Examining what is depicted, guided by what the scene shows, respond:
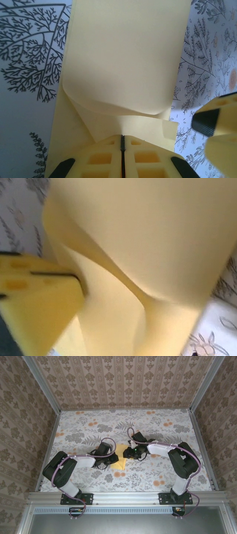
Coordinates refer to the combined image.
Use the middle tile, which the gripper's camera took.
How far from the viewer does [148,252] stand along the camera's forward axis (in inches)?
4.59

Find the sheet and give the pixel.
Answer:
(173, 182)

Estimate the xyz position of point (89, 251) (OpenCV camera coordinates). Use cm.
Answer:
(-1.3, -0.7, 13.7)

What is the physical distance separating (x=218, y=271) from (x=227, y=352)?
32 millimetres

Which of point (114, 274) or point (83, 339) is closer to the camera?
point (114, 274)

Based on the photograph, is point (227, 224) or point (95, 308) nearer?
point (227, 224)

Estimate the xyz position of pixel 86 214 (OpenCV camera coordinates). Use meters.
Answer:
(-0.015, -0.025, 0.134)

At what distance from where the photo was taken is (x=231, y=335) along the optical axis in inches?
4.05

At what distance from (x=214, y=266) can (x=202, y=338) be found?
31 mm

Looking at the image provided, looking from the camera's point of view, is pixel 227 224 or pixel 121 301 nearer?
pixel 227 224

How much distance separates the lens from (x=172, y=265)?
11.1 centimetres

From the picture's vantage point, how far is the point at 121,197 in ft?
0.39

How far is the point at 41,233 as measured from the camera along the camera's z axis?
16.6 cm

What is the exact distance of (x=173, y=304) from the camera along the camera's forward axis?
11.5 centimetres

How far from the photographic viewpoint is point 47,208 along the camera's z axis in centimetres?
15.4

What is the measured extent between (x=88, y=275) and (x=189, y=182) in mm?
67

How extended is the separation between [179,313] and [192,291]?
1.2cm

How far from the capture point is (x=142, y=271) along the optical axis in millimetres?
121
